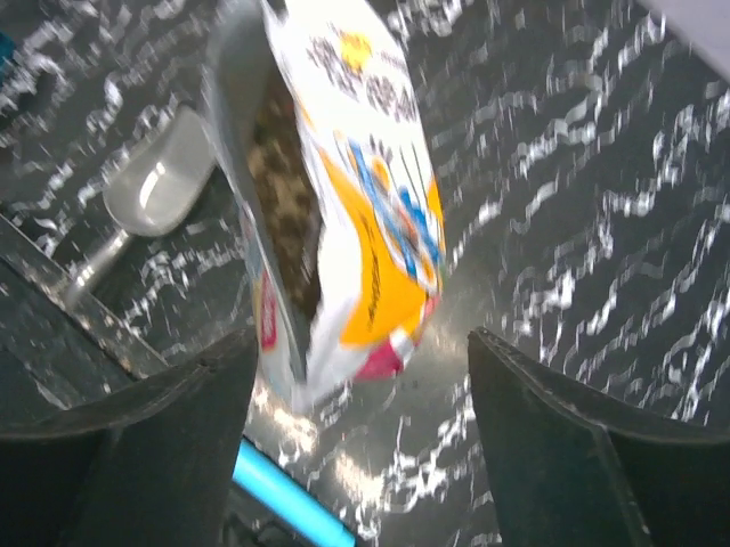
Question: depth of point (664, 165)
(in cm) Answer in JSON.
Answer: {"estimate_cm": 53.5}

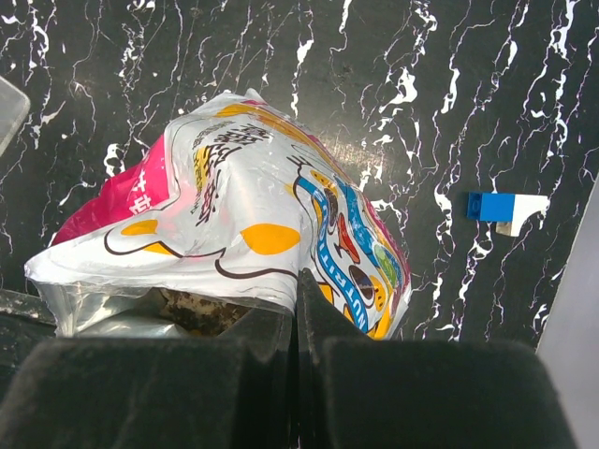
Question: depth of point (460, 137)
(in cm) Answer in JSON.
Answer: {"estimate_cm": 43.4}

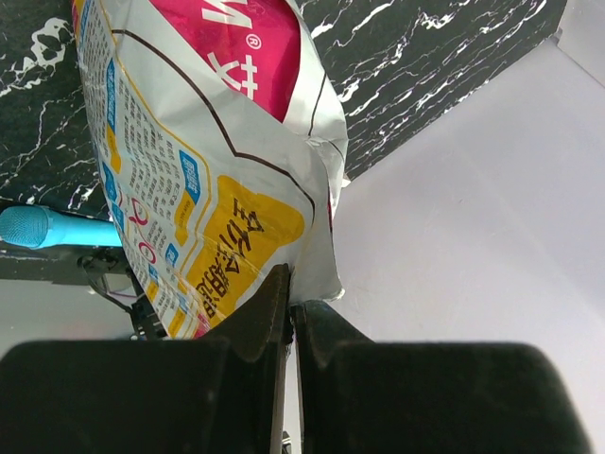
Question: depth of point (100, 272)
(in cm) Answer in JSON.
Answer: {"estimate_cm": 57.7}

